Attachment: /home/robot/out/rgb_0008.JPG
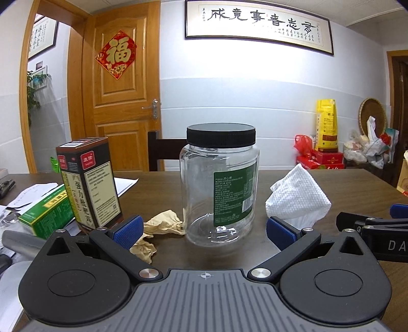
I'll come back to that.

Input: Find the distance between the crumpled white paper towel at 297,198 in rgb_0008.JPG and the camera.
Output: ~0.29 metres
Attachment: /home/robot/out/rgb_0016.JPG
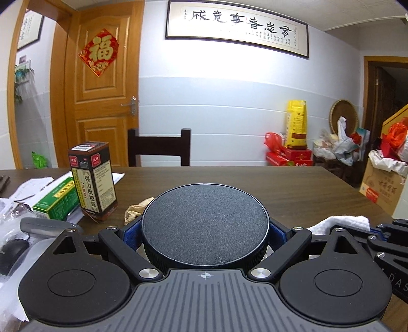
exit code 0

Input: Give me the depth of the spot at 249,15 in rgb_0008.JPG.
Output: ~1.40 metres
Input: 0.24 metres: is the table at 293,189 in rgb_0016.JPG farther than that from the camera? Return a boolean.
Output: true
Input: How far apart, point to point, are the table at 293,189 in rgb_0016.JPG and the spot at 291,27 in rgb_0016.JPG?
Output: ~2.15 metres
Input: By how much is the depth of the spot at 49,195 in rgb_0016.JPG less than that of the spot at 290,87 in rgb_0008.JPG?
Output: 1.34 metres
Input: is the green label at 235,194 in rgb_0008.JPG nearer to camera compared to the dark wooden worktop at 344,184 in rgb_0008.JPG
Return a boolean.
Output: true
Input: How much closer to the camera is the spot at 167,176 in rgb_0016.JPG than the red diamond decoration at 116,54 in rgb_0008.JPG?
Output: 0.84 metres
